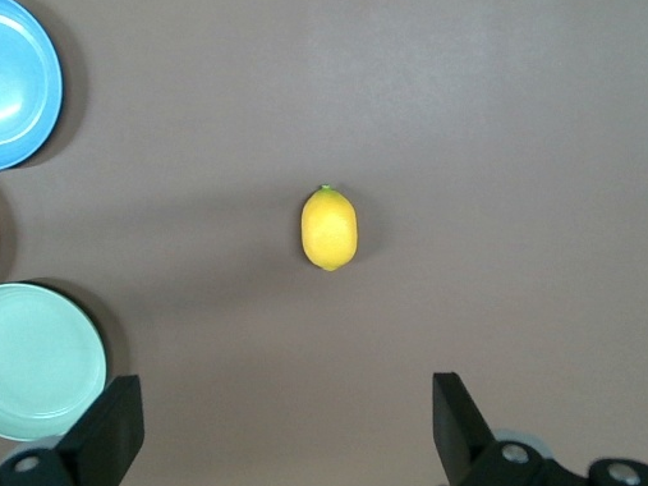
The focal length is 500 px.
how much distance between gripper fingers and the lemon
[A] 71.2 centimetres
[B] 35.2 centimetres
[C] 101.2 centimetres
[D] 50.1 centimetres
B
